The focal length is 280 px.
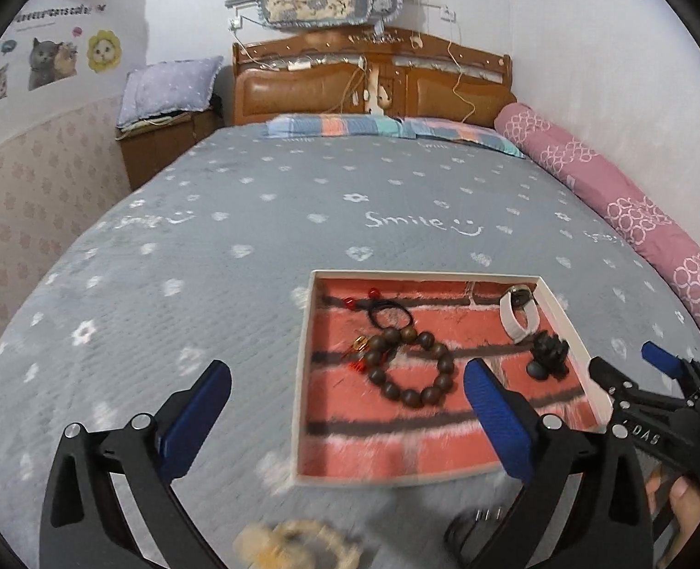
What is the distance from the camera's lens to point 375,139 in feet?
3.540

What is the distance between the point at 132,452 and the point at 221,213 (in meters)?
0.566

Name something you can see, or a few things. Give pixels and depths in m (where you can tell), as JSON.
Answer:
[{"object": "grey bedspread", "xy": [208, 266], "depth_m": 0.396}, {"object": "cream bead bracelet", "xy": [300, 549]}]

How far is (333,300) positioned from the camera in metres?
0.349

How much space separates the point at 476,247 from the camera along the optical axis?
1.530 ft

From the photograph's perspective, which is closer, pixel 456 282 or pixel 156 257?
pixel 456 282

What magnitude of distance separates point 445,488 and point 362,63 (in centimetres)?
182.9

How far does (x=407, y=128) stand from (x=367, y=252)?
102.1 centimetres

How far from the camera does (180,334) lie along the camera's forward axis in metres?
0.294

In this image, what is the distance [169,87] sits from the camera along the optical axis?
1070 millimetres

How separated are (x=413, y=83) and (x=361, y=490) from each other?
5.884 ft

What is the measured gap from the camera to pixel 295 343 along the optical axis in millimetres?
301

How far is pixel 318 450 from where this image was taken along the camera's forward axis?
0.210 metres

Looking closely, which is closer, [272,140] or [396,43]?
[272,140]

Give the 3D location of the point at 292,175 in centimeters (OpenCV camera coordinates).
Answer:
(-15.4, -29.1, 71.2)

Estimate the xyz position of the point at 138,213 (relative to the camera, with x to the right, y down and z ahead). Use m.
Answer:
(-0.520, -0.174, 0.543)

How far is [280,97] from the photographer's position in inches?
52.26

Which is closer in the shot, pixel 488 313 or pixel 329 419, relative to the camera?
pixel 329 419
